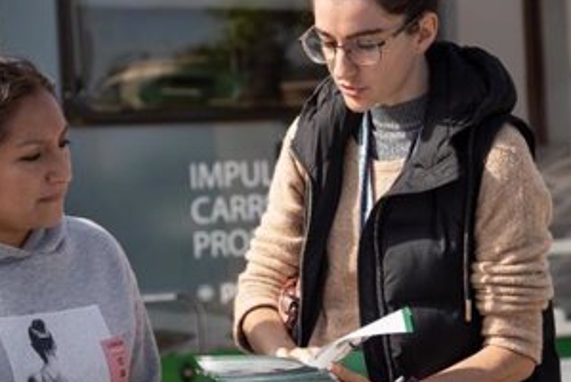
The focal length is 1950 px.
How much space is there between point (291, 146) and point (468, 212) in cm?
39

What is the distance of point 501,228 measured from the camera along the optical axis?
10.5 feet

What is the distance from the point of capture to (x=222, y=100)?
22.2 ft

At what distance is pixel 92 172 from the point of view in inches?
260

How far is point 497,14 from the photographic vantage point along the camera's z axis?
6.98 m

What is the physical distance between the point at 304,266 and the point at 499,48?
149 inches

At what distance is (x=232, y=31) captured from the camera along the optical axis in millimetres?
6801

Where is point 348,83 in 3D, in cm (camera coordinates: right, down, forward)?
(11, -18, 327)

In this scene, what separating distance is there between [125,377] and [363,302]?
1.49 ft

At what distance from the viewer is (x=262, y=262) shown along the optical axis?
346 centimetres

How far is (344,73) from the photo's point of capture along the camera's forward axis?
3.26 meters

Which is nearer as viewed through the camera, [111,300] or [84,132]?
[111,300]

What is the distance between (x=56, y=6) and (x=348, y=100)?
3449mm

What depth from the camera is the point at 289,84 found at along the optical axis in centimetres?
685

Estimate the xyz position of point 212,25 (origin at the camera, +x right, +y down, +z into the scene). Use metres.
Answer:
(-0.25, -0.57, 6.78)

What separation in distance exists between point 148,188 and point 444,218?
3.51 meters

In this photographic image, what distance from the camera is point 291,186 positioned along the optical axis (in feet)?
11.3

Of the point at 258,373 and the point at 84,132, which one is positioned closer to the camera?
the point at 258,373

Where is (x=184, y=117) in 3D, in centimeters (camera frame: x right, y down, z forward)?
(-35, -25, 672)

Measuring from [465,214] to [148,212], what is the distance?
11.6 ft

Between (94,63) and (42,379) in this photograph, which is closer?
(42,379)
